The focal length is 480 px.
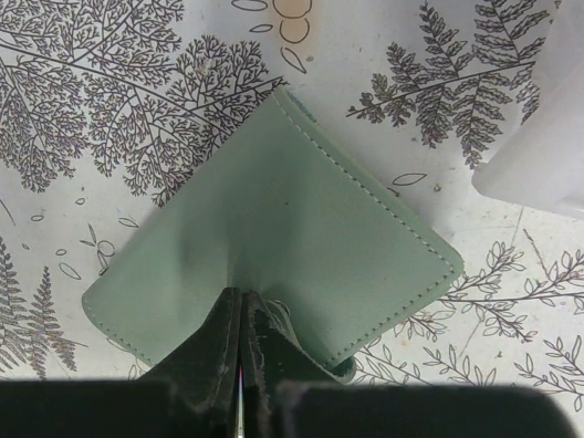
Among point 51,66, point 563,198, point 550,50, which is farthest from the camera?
point 51,66

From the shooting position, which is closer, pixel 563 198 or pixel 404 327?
pixel 563 198

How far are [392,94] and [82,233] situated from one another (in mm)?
117

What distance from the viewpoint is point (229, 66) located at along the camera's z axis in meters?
0.142

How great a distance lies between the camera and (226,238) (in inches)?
5.71

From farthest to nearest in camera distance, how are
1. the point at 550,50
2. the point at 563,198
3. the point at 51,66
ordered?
1. the point at 51,66
2. the point at 550,50
3. the point at 563,198

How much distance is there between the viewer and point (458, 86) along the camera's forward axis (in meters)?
0.135

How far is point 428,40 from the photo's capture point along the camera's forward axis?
0.433 feet

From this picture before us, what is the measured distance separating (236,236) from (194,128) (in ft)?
0.121

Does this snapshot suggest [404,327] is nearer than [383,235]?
No

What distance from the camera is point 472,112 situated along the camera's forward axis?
0.136m

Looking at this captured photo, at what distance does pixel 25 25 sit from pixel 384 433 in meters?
0.166

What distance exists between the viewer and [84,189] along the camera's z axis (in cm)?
16.4

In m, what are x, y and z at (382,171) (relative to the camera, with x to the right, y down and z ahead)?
(0.026, -0.014, 0.145)

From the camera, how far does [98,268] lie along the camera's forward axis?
0.174 m

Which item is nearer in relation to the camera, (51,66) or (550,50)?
(550,50)

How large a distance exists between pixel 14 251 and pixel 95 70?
0.268ft

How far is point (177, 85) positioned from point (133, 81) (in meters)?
0.015

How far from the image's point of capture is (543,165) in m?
0.094

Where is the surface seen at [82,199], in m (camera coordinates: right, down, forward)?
(-0.075, -0.007, 0.165)

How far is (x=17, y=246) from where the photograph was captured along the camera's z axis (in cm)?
17.7

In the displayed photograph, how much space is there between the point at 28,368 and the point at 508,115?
0.208 meters

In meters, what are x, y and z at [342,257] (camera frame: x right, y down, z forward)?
(0.014, 0.011, 0.139)
